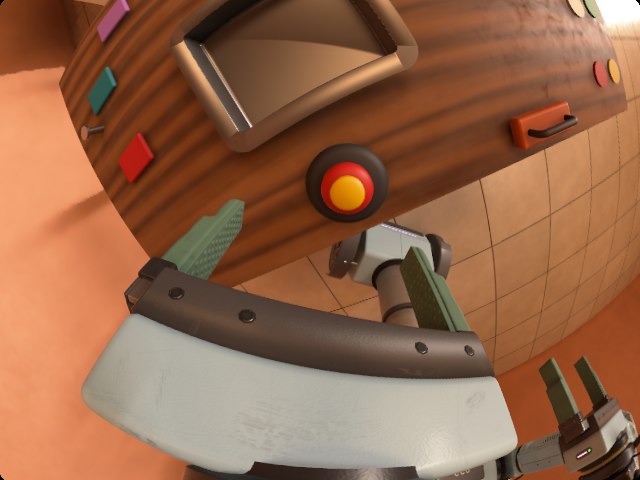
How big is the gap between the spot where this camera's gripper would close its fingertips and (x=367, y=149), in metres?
0.20

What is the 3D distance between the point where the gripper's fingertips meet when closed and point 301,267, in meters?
1.33

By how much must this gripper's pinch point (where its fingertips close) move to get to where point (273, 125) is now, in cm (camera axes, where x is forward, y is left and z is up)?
(10.4, 5.9, 13.3)

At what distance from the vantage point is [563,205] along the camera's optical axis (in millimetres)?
1049

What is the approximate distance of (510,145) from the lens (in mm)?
271

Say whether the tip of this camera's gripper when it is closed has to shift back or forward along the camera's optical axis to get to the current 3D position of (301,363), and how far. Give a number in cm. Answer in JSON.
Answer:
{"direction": "back", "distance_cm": 10.3}

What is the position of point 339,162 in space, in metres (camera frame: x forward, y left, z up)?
(0.308, -0.026, 0.104)

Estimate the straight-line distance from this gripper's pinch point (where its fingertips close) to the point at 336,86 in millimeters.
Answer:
187

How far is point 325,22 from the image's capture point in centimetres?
22.2

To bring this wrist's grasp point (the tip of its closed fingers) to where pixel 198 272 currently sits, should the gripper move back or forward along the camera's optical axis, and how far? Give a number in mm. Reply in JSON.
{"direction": "back", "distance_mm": 62}

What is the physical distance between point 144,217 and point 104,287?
0.95 metres

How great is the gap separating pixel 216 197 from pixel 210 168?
0.05 metres

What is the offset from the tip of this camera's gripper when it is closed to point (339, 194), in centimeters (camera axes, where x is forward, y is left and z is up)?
(14.1, -2.0, 5.5)

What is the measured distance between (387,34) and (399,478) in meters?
0.33

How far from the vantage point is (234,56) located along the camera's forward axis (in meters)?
0.25

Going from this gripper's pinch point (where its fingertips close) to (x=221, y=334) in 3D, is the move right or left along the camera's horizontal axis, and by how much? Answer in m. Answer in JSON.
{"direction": "left", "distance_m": 0.028}

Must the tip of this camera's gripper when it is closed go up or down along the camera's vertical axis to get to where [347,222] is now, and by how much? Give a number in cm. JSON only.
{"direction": "up", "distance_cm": 2.4}

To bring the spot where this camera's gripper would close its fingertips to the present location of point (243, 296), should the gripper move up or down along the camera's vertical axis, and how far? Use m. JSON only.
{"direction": "down", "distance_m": 0.018}

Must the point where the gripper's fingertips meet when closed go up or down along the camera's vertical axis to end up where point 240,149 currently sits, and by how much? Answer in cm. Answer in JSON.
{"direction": "up", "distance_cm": 11.1}

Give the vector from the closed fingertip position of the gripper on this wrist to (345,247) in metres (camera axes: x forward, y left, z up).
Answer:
(0.816, -0.099, -0.033)
